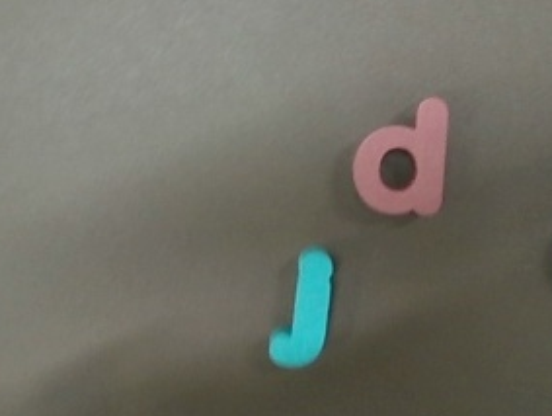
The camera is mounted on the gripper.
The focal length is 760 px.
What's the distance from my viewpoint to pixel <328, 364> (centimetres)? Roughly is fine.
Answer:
22 cm from the camera.
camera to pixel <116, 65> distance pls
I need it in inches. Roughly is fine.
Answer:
I'd say 8 in.
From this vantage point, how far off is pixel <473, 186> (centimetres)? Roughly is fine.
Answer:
About 22 cm.
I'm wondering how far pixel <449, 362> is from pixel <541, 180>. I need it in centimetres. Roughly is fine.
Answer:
Around 6 cm, point to point.
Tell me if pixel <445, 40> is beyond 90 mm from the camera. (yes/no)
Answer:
yes
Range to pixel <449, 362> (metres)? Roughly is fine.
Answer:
That's 0.22 m.
